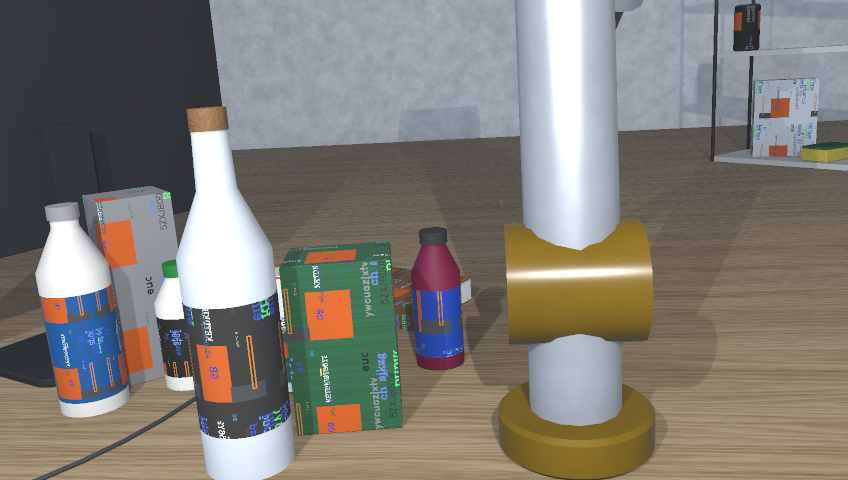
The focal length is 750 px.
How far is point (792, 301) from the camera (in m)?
0.953
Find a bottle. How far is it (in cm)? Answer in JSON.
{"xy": [437, 303], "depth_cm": 79.1}
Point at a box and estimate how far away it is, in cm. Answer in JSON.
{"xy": [135, 267], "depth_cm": 80.3}
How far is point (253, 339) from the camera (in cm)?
59.0
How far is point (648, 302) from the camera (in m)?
0.557
